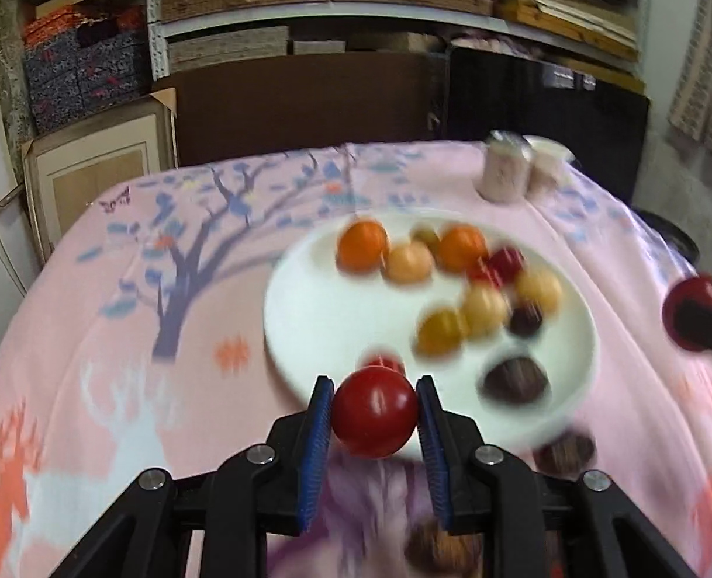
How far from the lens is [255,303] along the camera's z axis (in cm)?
30.1

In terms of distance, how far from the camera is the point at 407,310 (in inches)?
11.33

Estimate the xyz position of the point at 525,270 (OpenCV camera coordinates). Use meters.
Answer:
(0.150, -0.018, 0.294)

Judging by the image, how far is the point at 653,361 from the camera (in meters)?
0.240

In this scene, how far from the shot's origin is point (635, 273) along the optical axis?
0.328 meters

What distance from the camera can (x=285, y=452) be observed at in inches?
3.05

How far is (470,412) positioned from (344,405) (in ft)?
0.451

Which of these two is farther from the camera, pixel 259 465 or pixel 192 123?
pixel 192 123

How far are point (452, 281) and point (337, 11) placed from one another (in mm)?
1023

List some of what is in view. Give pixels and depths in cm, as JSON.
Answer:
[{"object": "white plate", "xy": [314, 335], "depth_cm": 26.2}, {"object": "red tomato", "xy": [374, 413], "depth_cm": 10.5}, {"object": "plum", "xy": [678, 300], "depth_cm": 10.9}]

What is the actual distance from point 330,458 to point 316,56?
3.639 feet

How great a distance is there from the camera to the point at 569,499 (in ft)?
0.190

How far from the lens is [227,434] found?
0.688 feet

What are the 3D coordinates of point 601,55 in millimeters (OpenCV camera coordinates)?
(990, -979, 984)

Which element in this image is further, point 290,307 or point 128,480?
point 290,307

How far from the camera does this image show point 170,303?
0.989 feet

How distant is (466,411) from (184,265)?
0.300 meters

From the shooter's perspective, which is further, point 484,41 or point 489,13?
point 484,41
